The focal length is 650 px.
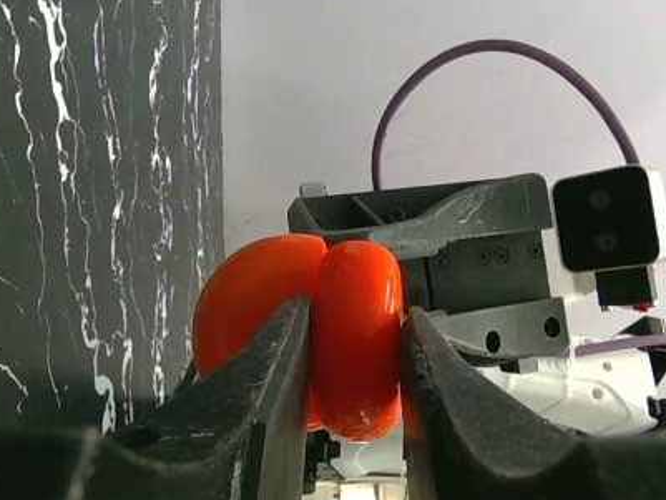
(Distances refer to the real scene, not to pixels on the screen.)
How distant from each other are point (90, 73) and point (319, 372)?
0.274m

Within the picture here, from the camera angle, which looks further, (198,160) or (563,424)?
(198,160)

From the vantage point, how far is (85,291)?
14.22 inches

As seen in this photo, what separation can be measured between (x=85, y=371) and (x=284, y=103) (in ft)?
1.477

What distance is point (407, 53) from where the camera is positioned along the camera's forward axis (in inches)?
28.24

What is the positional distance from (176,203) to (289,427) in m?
0.459

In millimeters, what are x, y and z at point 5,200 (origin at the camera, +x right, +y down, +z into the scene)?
(-134, -21, 271)

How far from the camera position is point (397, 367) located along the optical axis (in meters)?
0.141

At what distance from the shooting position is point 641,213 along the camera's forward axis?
25.8 centimetres

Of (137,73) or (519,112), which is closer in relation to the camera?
(137,73)

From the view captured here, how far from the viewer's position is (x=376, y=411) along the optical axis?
0.139m

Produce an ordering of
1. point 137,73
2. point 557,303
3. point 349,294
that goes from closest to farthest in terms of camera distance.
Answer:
1. point 349,294
2. point 557,303
3. point 137,73

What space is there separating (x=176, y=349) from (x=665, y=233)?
426 millimetres

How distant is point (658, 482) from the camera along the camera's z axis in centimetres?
3.2

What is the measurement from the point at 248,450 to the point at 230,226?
0.749 m

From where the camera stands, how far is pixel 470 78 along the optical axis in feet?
2.381

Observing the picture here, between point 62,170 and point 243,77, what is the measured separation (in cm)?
44.0

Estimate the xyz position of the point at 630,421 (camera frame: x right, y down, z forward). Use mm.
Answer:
(193, 111, 416)

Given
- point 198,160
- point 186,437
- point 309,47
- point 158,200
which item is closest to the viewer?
point 186,437

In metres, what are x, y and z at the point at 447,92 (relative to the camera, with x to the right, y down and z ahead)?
(0.131, -0.180, 0.733)

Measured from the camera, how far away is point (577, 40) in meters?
0.701

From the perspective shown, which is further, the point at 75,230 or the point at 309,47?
the point at 309,47

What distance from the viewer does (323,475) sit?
1.786 feet
